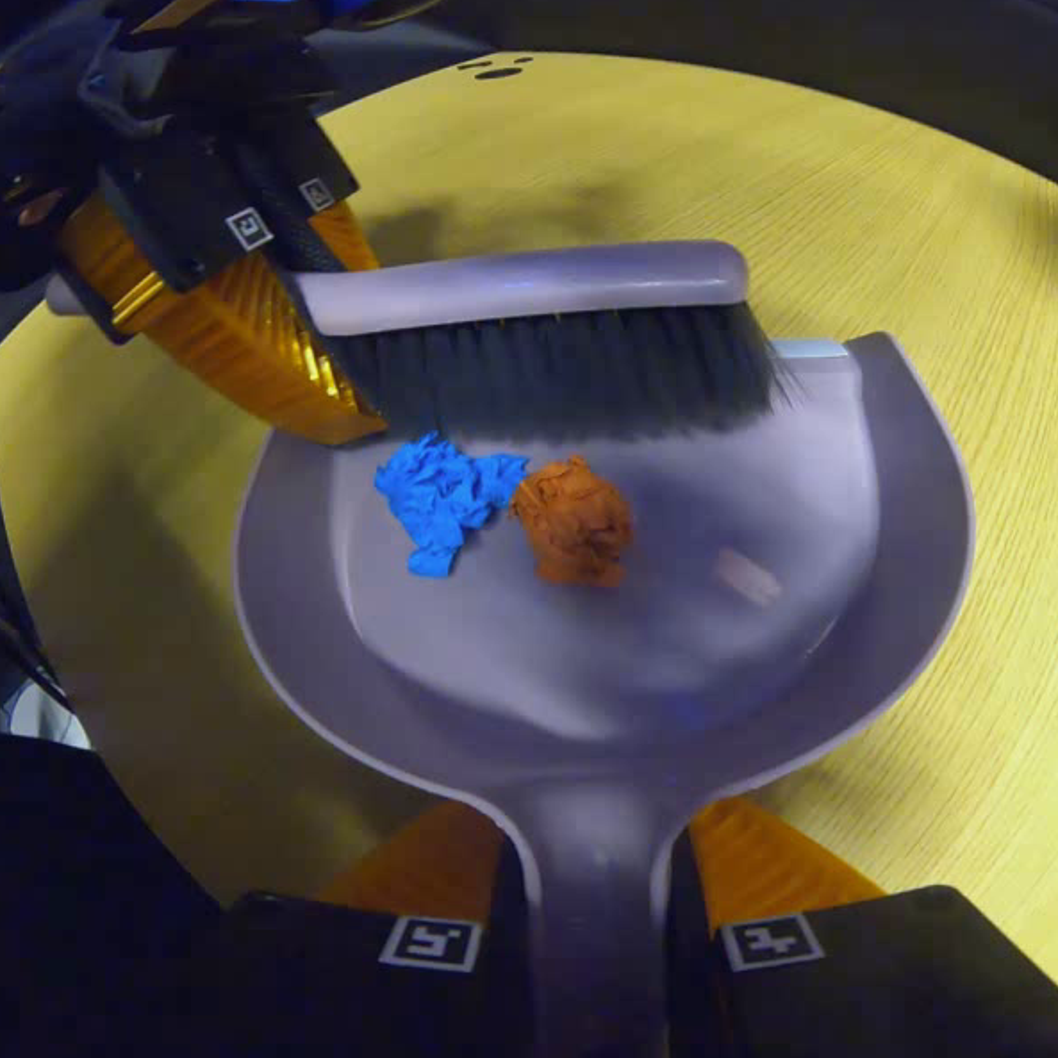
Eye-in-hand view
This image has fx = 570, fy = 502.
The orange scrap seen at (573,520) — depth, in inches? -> 6.5 inches.
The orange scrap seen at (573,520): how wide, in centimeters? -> 3.2 centimeters.
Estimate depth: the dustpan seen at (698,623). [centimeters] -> 15.7 centimeters.
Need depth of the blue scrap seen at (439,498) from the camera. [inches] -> 6.7 inches.
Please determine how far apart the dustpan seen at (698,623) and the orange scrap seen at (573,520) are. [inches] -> 1.9 inches.
